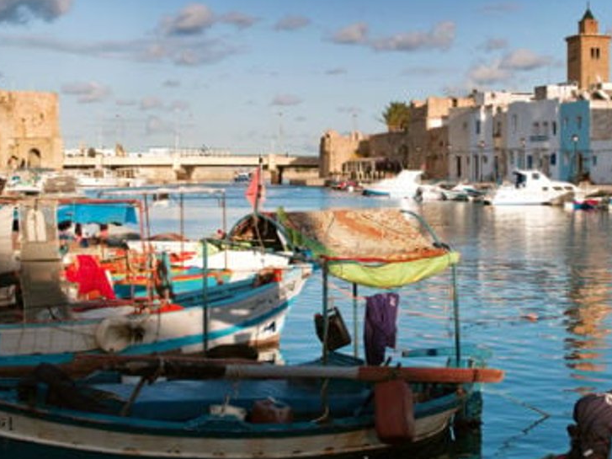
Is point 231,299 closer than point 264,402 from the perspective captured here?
No

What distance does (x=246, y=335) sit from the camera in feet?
64.9

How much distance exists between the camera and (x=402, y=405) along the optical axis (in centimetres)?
1162

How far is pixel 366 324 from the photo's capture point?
14187 mm

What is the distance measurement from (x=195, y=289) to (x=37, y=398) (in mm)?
11806

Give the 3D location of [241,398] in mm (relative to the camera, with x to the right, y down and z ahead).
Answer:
(-741, 1946, 12620)

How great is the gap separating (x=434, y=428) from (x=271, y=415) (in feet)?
6.99

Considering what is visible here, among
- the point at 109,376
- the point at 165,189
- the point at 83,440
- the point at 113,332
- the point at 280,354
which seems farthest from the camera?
the point at 165,189

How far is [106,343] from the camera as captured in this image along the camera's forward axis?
17.1 meters

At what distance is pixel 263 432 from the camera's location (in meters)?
11.4

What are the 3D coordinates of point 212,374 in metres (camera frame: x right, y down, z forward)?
(-0.96, 1.49, 11.34)

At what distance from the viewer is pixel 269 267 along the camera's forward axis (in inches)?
970

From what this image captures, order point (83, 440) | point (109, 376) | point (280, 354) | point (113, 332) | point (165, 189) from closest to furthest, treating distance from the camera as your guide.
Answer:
point (83, 440), point (109, 376), point (113, 332), point (280, 354), point (165, 189)

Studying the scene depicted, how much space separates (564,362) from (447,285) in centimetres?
1225

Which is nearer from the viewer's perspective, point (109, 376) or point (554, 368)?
point (109, 376)

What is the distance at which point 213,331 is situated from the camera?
62.5 feet

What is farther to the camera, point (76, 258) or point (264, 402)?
point (76, 258)

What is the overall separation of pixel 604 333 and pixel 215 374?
1226 centimetres

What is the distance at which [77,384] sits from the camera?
38.7ft

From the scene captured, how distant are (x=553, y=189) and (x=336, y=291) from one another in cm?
4960

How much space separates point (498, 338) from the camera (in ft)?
69.9

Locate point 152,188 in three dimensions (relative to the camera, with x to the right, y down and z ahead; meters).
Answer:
(-3.78, -1.02, 27.13)

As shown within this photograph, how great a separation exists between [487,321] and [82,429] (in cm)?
1407
